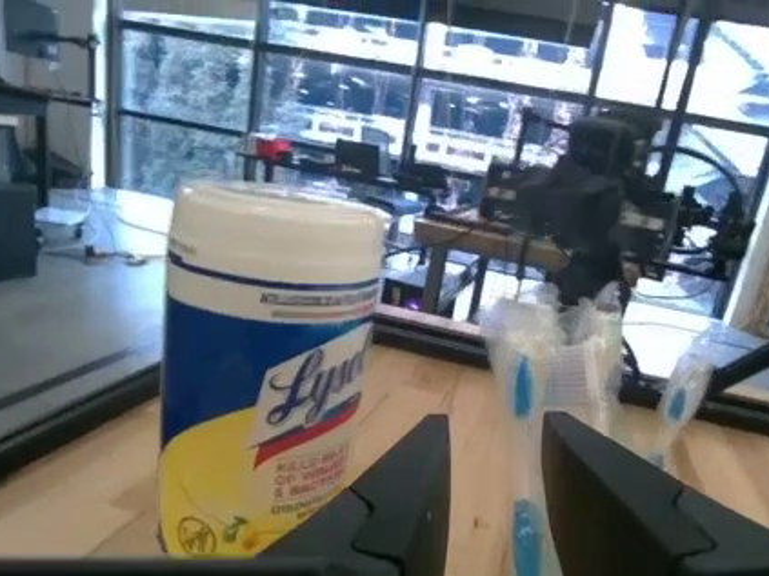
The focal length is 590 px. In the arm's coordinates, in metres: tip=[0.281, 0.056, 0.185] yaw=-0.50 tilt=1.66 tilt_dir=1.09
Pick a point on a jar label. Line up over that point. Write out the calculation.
Jar label: at (269, 429)
Where the gripper would land: below the picture
Offset right in the picture ≈ -0.083 m
Offset up in the picture ≈ 0.162 m
Picture right, in the arm's axes = (cos(yaw), sin(yaw)) = (cos(-0.50), sin(-0.50)) = (0.878, -0.479)
Picture up, in the arm's axes = (-sin(yaw), cos(yaw)) = (0.479, 0.878)
Move = offset right · picture right + offset up · picture up = -0.083 · (0.878, -0.479) + 0.162 · (0.479, 0.878) = (0.005, 0.182) m
Goal = tip + move = (0.281, 0.056) + (0.005, 0.182) = (0.286, 0.238) m
Length of the move = √(0.005² + 0.182²) = 0.182 m
Already lined up (within 0.02 m)? 0.182 ≥ 0.02, so no
